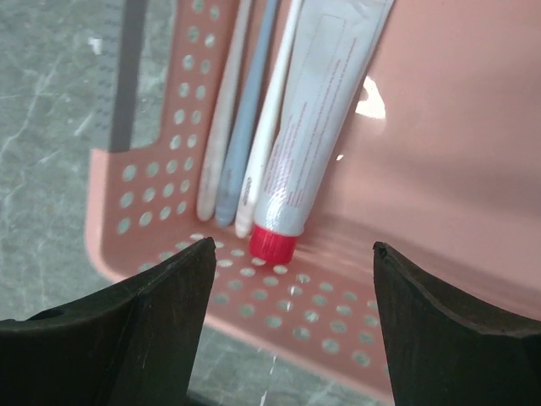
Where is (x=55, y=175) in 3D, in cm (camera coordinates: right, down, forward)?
(-17.1, -2.2, 30.9)

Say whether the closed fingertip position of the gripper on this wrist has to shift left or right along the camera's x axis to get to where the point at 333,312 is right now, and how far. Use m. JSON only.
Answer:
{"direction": "right", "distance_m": 0.025}

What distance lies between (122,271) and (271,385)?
152mm

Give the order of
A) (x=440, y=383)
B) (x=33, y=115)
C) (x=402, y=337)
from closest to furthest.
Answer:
(x=440, y=383) → (x=402, y=337) → (x=33, y=115)

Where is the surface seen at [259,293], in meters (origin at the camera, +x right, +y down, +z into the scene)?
(-0.005, 0.048, 0.197)

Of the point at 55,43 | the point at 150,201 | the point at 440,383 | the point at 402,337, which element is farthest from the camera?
the point at 55,43

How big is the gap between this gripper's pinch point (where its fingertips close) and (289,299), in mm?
59

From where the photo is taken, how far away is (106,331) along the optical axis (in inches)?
2.87

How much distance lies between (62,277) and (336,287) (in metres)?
0.248

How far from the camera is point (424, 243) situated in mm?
209

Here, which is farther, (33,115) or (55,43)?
(33,115)

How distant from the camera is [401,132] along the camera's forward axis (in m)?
0.201

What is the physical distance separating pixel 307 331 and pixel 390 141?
113 millimetres

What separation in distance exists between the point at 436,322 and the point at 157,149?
0.564 feet

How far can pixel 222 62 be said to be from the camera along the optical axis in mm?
227

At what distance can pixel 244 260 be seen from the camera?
0.224 m

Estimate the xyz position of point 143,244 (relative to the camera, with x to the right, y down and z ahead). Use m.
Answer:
(-0.071, 0.023, 0.215)

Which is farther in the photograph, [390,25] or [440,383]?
[390,25]

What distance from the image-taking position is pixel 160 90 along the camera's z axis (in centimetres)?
25.7

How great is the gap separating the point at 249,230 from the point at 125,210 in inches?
3.05

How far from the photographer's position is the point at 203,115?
0.229 metres

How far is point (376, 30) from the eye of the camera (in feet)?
0.624

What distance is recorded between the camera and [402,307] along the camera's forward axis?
0.099 m

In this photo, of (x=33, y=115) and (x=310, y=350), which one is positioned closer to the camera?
(x=310, y=350)

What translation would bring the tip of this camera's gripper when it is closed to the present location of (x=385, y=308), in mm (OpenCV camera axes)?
(30, 17, -29)

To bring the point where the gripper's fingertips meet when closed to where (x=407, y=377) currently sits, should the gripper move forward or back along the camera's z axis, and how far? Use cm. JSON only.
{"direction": "back", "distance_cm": 5.5}

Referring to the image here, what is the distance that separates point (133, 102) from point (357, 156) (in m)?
0.122
